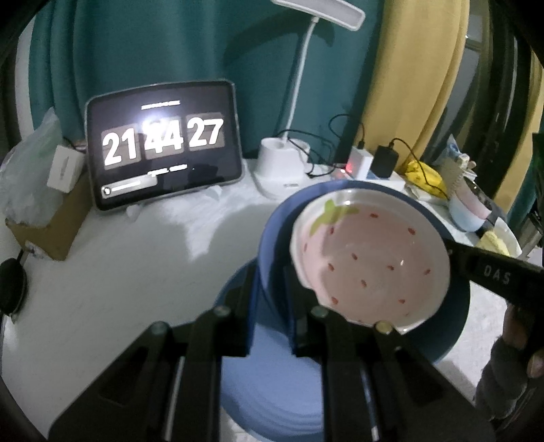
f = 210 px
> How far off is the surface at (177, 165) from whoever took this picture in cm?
Approx. 28.3 cm.
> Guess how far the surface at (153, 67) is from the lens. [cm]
Approx. 23.4 cm.
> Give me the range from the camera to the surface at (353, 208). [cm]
Approx. 17.3 cm.
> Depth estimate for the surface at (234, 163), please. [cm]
Approx. 33.0 cm.
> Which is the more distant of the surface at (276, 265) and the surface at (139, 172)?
The surface at (139, 172).
